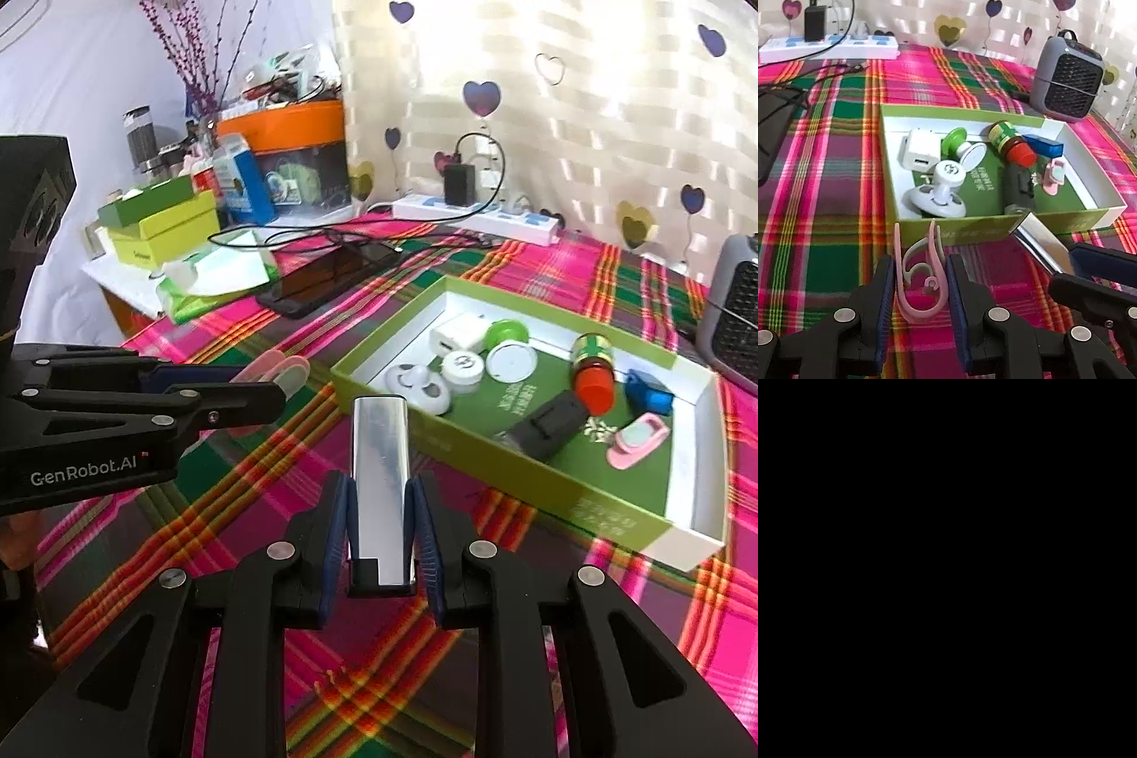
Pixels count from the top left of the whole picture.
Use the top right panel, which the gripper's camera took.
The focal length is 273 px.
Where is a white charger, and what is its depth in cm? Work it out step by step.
Pixel: (919, 155)
Edges: (901, 148), (940, 153)
Apparent size = √((940 - 901)² + (153 - 148)²) = 39 px
Real size ≈ 3.5 cm
Depth = focal length × real size / apparent size = 273 × 3.5 / 39 = 24.5 cm
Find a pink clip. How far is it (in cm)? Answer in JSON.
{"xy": [918, 281], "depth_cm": 12.3}
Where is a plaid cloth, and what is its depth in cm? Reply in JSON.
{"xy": [777, 246], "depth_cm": 17.9}
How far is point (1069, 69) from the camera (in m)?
0.33
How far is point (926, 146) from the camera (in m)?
0.25
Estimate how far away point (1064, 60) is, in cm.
31.8
